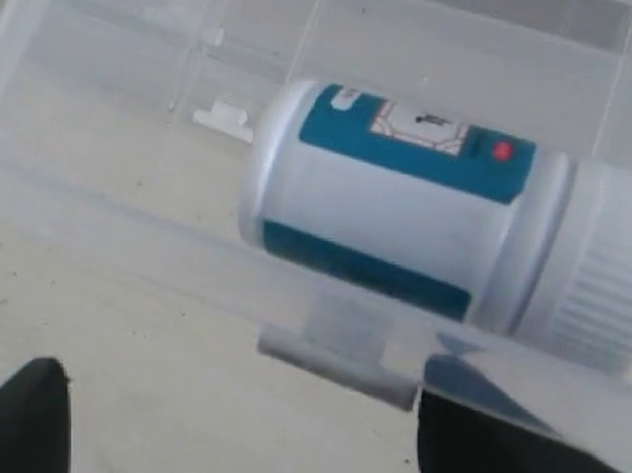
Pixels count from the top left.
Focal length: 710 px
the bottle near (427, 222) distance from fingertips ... 5 cm
